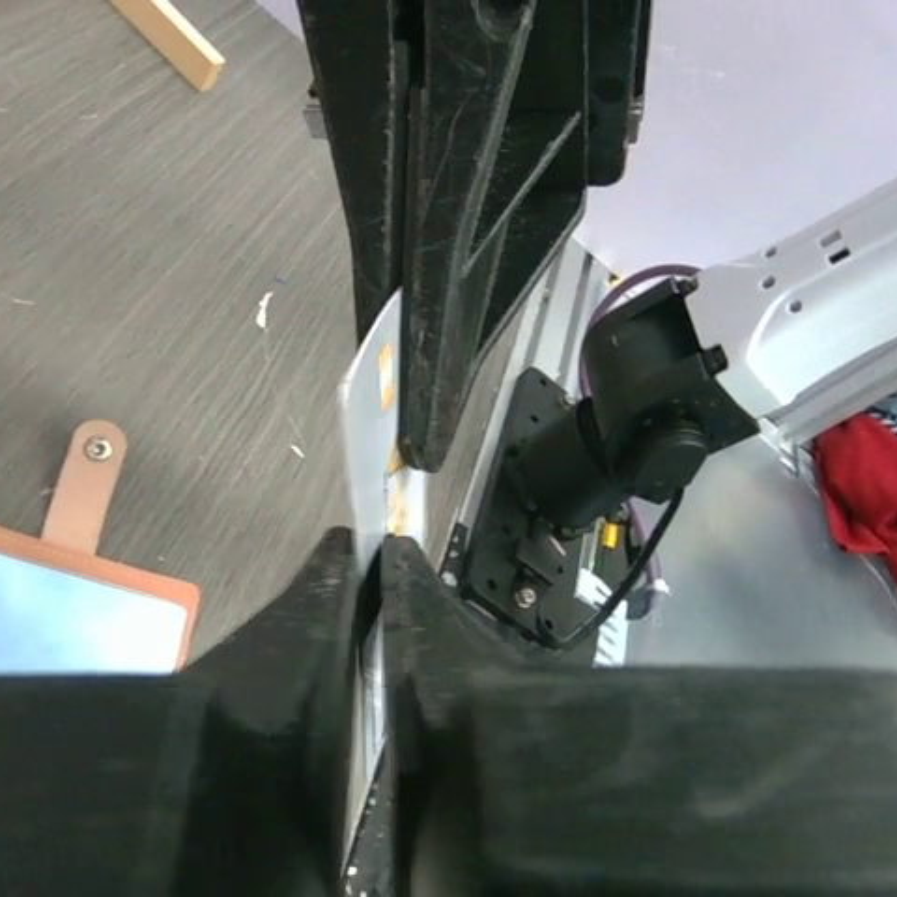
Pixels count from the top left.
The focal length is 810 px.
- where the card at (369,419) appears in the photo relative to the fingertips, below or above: above
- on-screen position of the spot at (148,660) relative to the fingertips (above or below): below
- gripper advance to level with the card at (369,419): 5 millimeters
